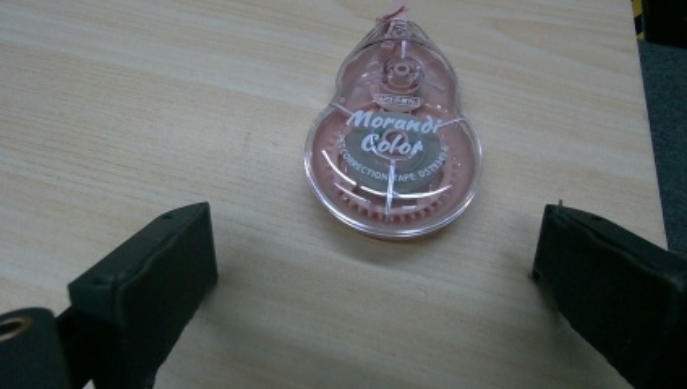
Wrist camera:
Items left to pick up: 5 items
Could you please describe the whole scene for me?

A pink correction tape in a clear, rounded case rests on a light wood-grain surface. Two black gripper fingers reach in from the lower left and lower right. A dark area is visible beyond the table's edge on the right.

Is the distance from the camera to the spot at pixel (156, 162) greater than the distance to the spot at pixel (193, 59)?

No

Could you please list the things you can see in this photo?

I can see a pink correction tape dispenser with a clear case, a light wood-grain tabletop, and two black gripper fingers.

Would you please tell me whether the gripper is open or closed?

The gripper is open, with a clear gap between its two fingers.

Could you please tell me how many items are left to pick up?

There are 5 items left to pick up.

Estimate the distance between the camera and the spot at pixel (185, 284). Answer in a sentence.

The distance between the lens and the spot at pixel (185, 284) is 2.9 inches.

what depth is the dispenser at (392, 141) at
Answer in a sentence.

The distance from the camera to the dispenser at (392, 141) comes out to 4.1 inches.

